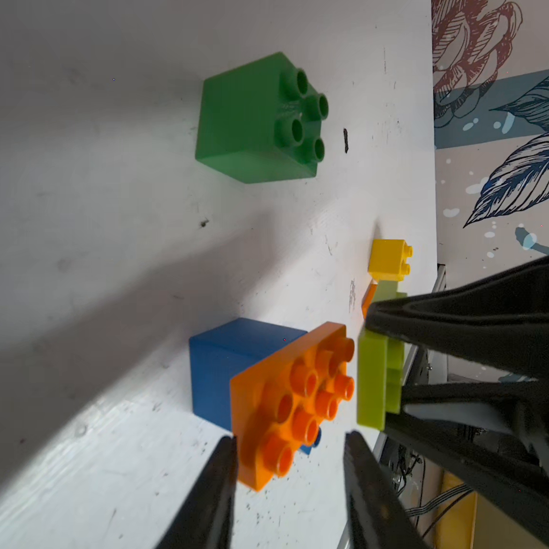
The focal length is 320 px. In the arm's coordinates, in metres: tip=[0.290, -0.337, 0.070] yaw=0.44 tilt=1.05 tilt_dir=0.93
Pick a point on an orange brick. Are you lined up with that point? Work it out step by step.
Orange brick: pixel (288, 406)
Going straight down, the gripper lands at: (271, 440)
Gap right in the image ≈ 0.009 m
Gap up in the image ≈ 0.007 m
Image right, in the arm's axes = (cos(yaw), sin(yaw)) = (cos(0.44), sin(0.44)) = (0.905, 0.426)
Image up, in the arm's axes = (-sin(yaw), cos(yaw)) = (-0.426, 0.905)
Move = gap right * image right + gap up * image up = 0.009 * (0.905, 0.426) + 0.007 * (-0.426, 0.905) = (0.005, 0.010) m
Target = tip + move = (0.290, -0.337) + (0.005, 0.010) = (0.295, -0.327) m
Length of the move = sqrt(0.005^2 + 0.010^2) = 0.011 m
Lined up (within 0.02 m)? 0.011 < 0.02, so yes
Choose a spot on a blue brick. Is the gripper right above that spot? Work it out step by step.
Blue brick: pixel (228, 367)
Going straight down, the gripper lands at: (271, 440)
Gap right in the image ≈ 0.011 m (as if seen from straight overhead; perspective puts the point's pixel left of the landing spot)
Gap up in the image ≈ 0.012 m
Image right, in the arm's axes = (cos(yaw), sin(yaw)) = (cos(0.44), sin(0.44)) = (0.905, 0.426)
Image up, in the arm's axes = (-sin(yaw), cos(yaw)) = (-0.426, 0.905)
Move = gap right * image right + gap up * image up = 0.011 * (0.905, 0.426) + 0.012 * (-0.426, 0.905) = (0.005, 0.016) m
Target = tip + move = (0.290, -0.337) + (0.005, 0.016) = (0.295, -0.321) m
Length of the move = sqrt(0.005^2 + 0.016^2) = 0.017 m
Lined up (within 0.02 m)? 0.017 < 0.02, so yes
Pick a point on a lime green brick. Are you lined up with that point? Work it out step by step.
Lime green brick: pixel (370, 391)
Going straight down, the gripper lands at: (271, 440)
Gap right in the image ≈ 0.024 m
Gap up in the image ≈ 0.011 m
Image right, in the arm's axes = (cos(yaw), sin(yaw)) = (cos(0.44), sin(0.44)) = (0.905, 0.426)
Image up, in the arm's axes = (-sin(yaw), cos(yaw)) = (-0.426, 0.905)
Move = gap right * image right + gap up * image up = 0.024 * (0.905, 0.426) + 0.011 * (-0.426, 0.905) = (0.017, 0.020) m
Target = tip + move = (0.290, -0.337) + (0.017, 0.020) = (0.307, -0.317) m
Length of the move = sqrt(0.017^2 + 0.020^2) = 0.026 m
Lined up (within 0.02 m)? 0.026 >= 0.02, so no
